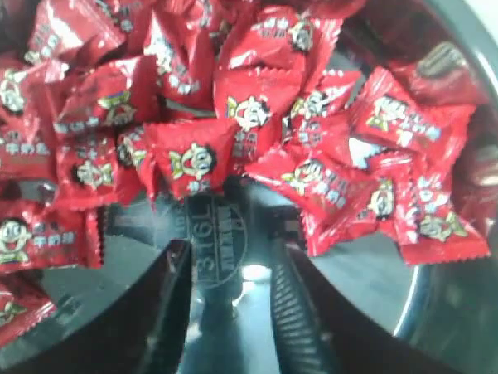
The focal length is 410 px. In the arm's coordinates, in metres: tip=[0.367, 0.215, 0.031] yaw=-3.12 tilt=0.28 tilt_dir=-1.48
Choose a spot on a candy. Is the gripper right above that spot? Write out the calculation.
Candy: pixel (189, 162)
Spot straight below the gripper: (234, 230)
Gap right in the image ~ -0.015 m
Gap up in the image ~ 0.030 m
Image right, in the arm's axes = (cos(yaw), sin(yaw)) = (cos(-3.12), sin(-3.12)) = (-1.000, -0.022)
Image up, in the arm's axes = (-sin(yaw), cos(yaw)) = (0.022, -1.000)
Move = gap right * image right + gap up * image up = -0.015 * (-1.000, -0.022) + 0.030 * (0.022, -1.000) = (0.016, -0.030) m
New position = tip + move = (0.367, 0.215) + (0.016, -0.030) = (0.383, 0.185) m
Distance to move = sqrt(0.016**2 + (-0.030)**2) = 0.034 m
Lined up (within 0.02 m)? 0.034 >= 0.02, so no
